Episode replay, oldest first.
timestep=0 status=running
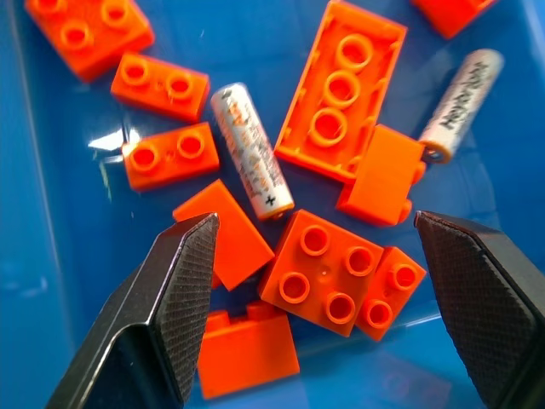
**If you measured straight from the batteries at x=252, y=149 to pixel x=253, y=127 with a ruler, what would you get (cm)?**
0.8 centimeters

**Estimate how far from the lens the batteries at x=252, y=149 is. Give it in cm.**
12.2 centimeters

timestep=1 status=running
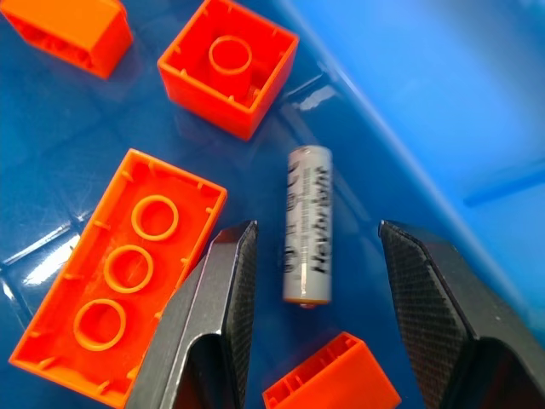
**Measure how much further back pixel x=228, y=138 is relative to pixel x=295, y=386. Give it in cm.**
2.4 centimeters

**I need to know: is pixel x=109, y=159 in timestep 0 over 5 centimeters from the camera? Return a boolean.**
true

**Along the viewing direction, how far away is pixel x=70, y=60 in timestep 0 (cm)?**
11.4 centimeters

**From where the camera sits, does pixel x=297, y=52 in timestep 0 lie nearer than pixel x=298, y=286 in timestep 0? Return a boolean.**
false

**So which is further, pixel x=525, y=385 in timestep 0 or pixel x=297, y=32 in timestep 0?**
pixel x=297, y=32 in timestep 0

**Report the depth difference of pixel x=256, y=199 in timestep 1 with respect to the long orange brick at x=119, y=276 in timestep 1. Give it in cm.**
2.0 centimeters

